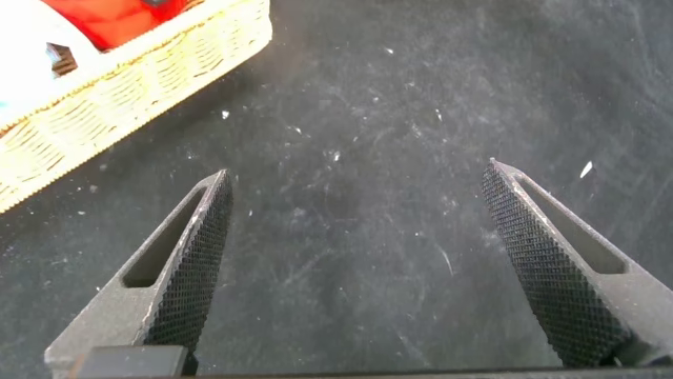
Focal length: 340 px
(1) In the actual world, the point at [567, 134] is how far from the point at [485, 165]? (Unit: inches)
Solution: 4.1 in
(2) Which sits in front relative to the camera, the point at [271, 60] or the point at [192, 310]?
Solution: the point at [192, 310]
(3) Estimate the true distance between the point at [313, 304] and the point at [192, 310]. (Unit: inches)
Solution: 5.7 in
